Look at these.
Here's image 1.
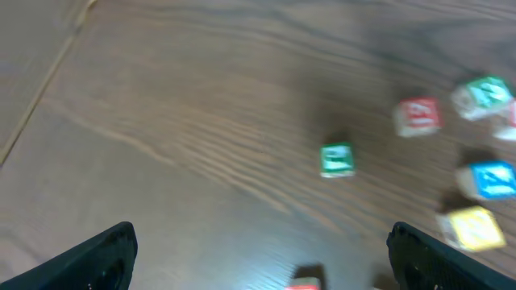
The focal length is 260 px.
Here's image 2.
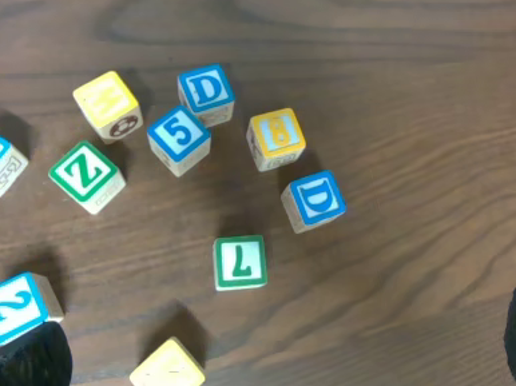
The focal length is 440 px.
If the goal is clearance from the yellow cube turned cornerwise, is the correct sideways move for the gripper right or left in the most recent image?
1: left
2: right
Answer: 2
